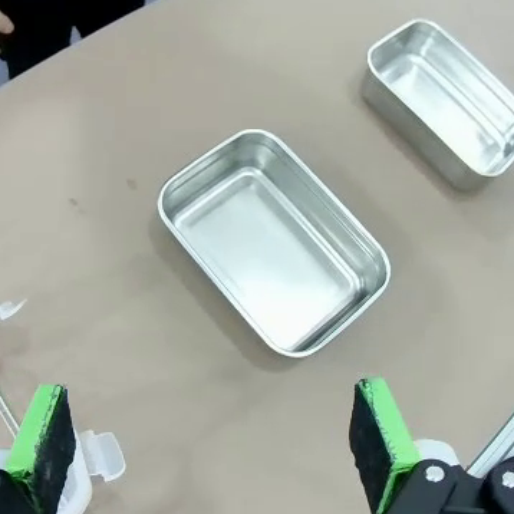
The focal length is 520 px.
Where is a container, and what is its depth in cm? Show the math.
Location: (273, 237)
Endpoints: (219, 287), (329, 191)
Apparent size = √((329 − 219)² + (287 − 191)²) = 146 px
Actual size ≈ 12.7 cm
Depth = focal length × actual size ÷ apparent size = 520 × 12.7 ÷ 146 = 45.2 cm
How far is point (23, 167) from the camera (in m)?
0.494
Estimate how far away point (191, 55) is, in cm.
54.5
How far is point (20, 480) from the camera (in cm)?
9.6
